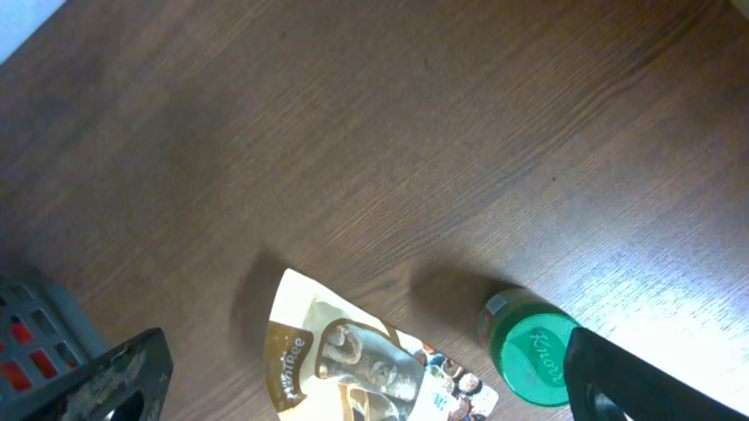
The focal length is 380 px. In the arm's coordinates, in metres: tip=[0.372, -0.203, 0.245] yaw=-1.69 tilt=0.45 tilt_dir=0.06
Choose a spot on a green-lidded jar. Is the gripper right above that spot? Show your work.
Green-lidded jar: at (527, 328)
Spot straight below the gripper: (395, 250)
Offset right in the picture ≈ 0.093 m
Offset up in the picture ≈ -0.043 m
Picture right, in the arm's axes = (cos(yaw), sin(yaw)) = (cos(-1.69), sin(-1.69)) = (-0.119, -0.993)
Picture up, in the arm's axes = (-sin(yaw), cos(yaw)) = (0.993, -0.119)
Move = offset right × picture right + offset up × picture up = 0.093 × (-0.119, -0.993) + (-0.043) × (0.993, -0.119) = (-0.054, -0.087) m
Goal = tip + move = (0.372, -0.203) + (-0.054, -0.087) = (0.318, -0.290) m
Distance to move = √((-0.054)² + (-0.087)²) = 0.102 m
Lined up (within 0.02 m)? 0.102 ≥ 0.02, so no
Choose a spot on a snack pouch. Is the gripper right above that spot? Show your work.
Snack pouch: at (352, 372)
Spot straight below the gripper: (395, 250)
Offset right in the picture ≈ -0.034 m
Offset up in the picture ≈ -0.098 m
Picture right, in the arm's axes = (cos(yaw), sin(yaw)) = (cos(-1.69), sin(-1.69)) = (-0.119, -0.993)
Picture up, in the arm's axes = (-sin(yaw), cos(yaw)) = (0.993, -0.119)
Move = offset right × picture right + offset up × picture up = -0.034 × (-0.119, -0.993) + (-0.098) × (0.993, -0.119) = (-0.093, 0.045) m
Goal = tip + move = (0.372, -0.203) + (-0.093, 0.045) = (0.279, -0.158) m
Distance to move = √((-0.093)² + 0.045²) = 0.103 m
Lined up (within 0.02 m)? 0.103 ≥ 0.02, so no
